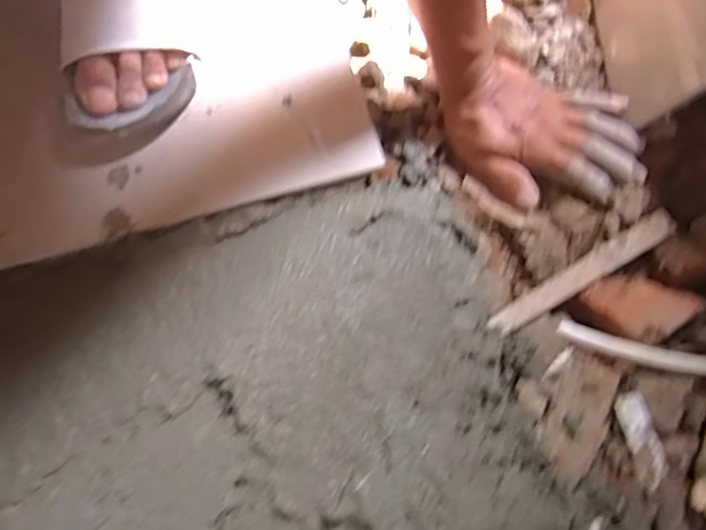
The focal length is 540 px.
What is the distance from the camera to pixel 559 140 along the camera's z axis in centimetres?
41.5

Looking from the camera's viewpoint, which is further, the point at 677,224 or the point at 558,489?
the point at 677,224

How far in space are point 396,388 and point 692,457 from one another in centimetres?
20.1

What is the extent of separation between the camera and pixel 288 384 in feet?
1.209

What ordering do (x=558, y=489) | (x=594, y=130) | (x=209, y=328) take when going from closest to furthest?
(x=558, y=489) → (x=209, y=328) → (x=594, y=130)

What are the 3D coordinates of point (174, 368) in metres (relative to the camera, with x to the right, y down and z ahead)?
(-0.123, 0.071, 0.373)

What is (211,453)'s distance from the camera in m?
0.361

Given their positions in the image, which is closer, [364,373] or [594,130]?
[364,373]

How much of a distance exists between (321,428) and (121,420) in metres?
0.135

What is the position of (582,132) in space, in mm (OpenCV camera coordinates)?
(178, -103, 421)

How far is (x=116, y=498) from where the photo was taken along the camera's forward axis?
34.8 cm

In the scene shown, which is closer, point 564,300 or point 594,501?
point 594,501

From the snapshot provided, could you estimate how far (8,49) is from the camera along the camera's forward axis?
0.605 m

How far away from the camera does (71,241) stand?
40.1 centimetres

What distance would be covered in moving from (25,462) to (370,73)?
384mm

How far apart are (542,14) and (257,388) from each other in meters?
0.403

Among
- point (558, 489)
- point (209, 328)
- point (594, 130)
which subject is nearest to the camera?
point (558, 489)

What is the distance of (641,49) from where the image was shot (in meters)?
0.828

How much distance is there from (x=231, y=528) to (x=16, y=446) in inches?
6.09

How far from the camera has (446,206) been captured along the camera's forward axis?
41.1cm

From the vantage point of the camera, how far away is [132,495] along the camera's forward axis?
34.8 centimetres

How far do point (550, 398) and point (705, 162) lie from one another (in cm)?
22.9

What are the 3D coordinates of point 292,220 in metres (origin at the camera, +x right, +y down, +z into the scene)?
(-0.045, -0.033, 0.407)
